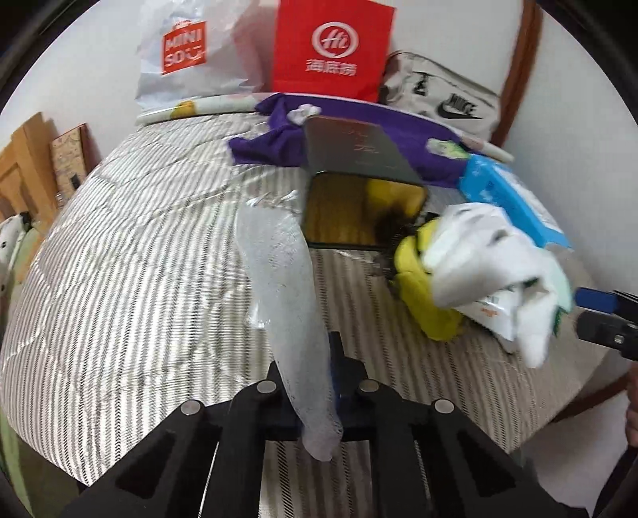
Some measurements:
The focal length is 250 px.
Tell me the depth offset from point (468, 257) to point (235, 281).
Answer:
4.4 centimetres
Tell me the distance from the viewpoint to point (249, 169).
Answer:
23.4 centimetres
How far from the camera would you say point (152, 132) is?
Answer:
29.4 centimetres
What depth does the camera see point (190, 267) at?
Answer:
15.2 centimetres
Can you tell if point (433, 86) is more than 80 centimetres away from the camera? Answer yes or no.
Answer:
no
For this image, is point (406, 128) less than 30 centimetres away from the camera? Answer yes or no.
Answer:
no
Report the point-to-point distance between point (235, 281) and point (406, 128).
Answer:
42.1 centimetres
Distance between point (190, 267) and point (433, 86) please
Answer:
58.5 centimetres
